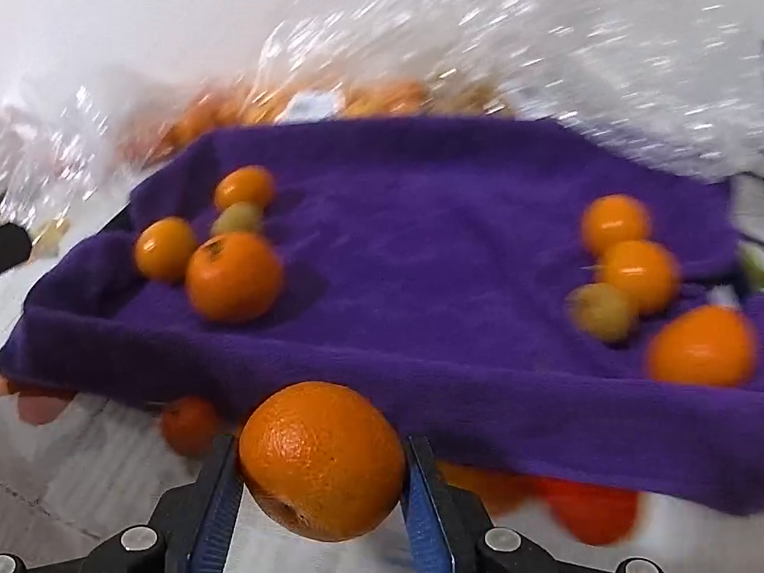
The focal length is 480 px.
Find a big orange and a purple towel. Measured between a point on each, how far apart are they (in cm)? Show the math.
Big orange: at (321, 462), depth ≈ 10.1 cm
Purple towel: at (434, 255), depth ≈ 22.5 cm
Difference across the image ≈ 8.4 cm
Depth difference = 22.5 - 10.1 = 12.4 cm
Distance = √(difference across the image² + depth difference²) = √(8.4² + 12.4²) = 15.0 cm
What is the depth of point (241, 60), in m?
0.461
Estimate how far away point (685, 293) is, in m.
0.160
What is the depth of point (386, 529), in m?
0.140
